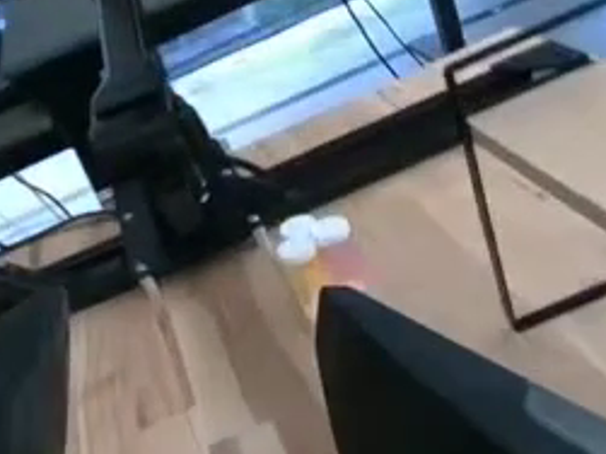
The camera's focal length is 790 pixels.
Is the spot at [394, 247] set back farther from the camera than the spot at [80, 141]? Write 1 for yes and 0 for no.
0
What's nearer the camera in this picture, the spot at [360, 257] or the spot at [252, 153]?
The spot at [360, 257]
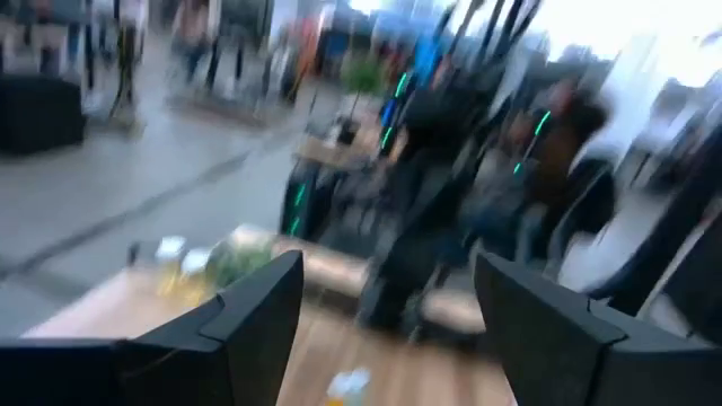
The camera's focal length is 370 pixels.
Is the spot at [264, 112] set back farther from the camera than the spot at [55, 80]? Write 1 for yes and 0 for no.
1
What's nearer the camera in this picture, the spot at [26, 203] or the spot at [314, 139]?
The spot at [314, 139]
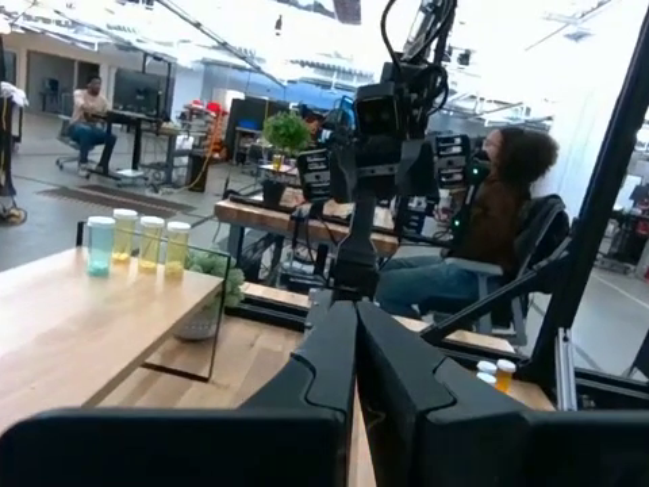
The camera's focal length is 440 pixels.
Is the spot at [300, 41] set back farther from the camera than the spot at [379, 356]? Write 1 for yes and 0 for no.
1
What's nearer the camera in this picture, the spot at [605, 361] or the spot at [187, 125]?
The spot at [605, 361]
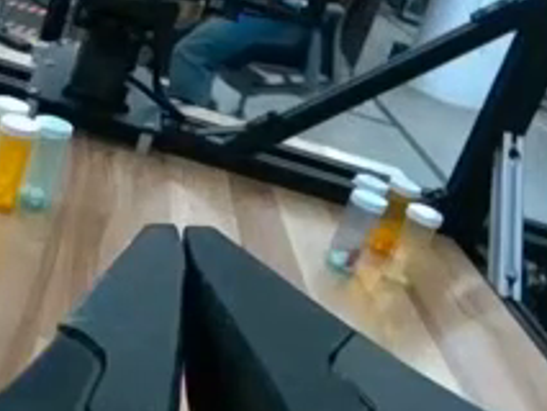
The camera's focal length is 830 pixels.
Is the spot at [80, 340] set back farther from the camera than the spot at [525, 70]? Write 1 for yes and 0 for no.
0
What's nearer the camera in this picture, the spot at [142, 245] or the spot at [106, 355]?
The spot at [106, 355]
